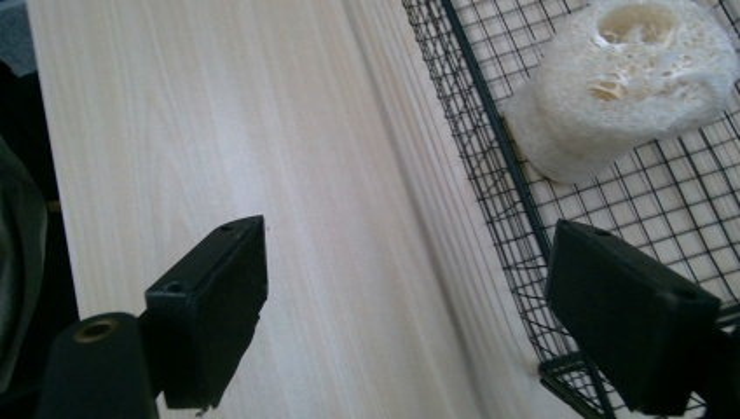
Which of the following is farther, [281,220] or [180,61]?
[180,61]

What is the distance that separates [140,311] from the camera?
22.1 cm

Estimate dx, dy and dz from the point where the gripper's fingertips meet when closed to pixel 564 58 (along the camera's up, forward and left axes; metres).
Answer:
(0.066, 0.036, -0.068)

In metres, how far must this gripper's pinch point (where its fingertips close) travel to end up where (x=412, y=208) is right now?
0.107

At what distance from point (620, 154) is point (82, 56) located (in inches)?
12.77

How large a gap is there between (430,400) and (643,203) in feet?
0.520

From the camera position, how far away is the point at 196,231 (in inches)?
8.91

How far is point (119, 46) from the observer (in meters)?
0.253

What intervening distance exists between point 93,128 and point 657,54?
30.4 cm

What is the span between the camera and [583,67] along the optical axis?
0.144 metres

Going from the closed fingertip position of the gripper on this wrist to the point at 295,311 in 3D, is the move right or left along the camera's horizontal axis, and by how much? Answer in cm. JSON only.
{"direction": "left", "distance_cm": 5.0}

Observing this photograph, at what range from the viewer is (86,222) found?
9.18 inches

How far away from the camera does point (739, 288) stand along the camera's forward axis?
0.198 metres

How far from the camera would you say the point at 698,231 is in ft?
0.666

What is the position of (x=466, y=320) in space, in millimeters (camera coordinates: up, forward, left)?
(-60, 205, -53)

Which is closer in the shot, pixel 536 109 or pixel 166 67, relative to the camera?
pixel 536 109

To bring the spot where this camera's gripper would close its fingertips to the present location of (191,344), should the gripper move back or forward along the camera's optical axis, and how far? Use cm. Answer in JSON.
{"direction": "back", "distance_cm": 4.9}

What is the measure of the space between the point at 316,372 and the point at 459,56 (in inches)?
7.99

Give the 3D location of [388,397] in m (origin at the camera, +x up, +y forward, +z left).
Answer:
(-0.100, 0.201, -0.010)

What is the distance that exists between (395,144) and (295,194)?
66 millimetres

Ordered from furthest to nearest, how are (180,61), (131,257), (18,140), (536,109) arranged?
(18,140), (180,61), (131,257), (536,109)

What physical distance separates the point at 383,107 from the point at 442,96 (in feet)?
0.119

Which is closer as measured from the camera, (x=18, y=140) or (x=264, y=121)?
(x=264, y=121)

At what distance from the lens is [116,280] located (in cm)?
22.5

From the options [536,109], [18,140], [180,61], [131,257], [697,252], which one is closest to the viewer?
[536,109]

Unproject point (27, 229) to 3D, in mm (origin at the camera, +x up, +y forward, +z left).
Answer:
(-17, 316, 287)

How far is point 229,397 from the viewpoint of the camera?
0.208m
